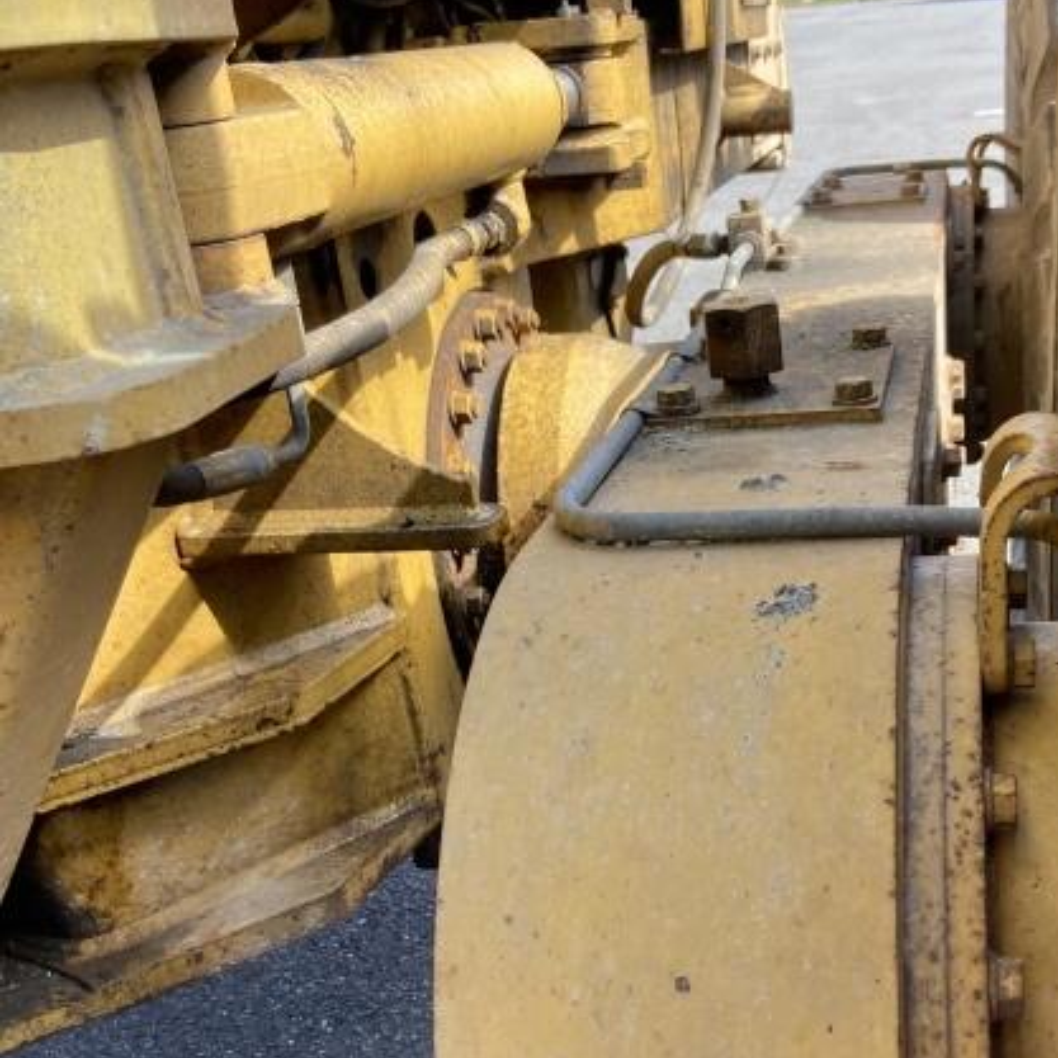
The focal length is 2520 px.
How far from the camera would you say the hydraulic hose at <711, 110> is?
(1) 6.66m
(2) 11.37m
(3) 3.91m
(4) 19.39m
3
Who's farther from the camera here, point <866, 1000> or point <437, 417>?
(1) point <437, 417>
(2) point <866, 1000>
1
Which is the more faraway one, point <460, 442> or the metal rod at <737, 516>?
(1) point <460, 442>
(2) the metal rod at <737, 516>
1
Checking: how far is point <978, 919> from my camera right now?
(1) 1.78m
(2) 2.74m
1
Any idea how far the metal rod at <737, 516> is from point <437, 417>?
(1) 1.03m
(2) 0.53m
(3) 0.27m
1
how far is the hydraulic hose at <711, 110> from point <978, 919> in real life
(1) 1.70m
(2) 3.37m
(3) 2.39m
3
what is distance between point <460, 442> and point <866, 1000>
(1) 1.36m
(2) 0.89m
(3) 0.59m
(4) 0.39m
1
